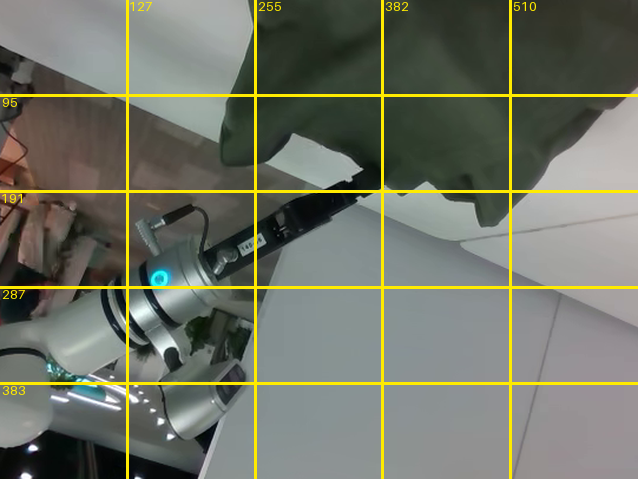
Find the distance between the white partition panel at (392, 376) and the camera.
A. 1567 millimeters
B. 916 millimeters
B.
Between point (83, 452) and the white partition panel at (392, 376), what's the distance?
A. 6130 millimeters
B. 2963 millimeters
A.
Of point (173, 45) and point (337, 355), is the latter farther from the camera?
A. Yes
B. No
A.
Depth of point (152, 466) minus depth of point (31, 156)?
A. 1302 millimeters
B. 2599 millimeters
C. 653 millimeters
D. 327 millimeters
A.
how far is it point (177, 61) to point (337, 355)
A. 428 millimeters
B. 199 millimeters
A.
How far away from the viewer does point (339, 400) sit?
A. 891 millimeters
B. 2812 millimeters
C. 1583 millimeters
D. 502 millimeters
A.
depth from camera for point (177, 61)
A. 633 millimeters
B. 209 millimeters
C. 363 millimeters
A.
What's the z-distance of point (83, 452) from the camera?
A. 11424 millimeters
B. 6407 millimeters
B.
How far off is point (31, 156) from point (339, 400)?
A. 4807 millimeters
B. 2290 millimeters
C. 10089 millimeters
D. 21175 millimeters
A.
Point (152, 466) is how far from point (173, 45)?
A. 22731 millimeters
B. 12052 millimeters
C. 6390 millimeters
C.
